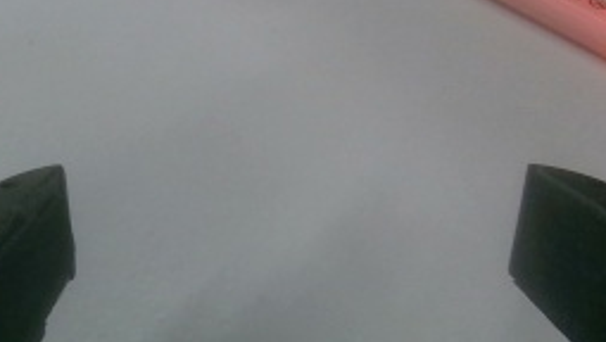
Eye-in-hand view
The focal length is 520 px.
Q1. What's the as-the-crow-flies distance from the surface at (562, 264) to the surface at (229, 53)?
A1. 14.8 cm

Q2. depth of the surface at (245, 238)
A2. 15.2 cm

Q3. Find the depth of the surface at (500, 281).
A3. 15.3 cm

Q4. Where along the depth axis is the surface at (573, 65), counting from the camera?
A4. 21.7 cm

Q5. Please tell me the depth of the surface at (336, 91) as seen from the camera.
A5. 19.4 cm

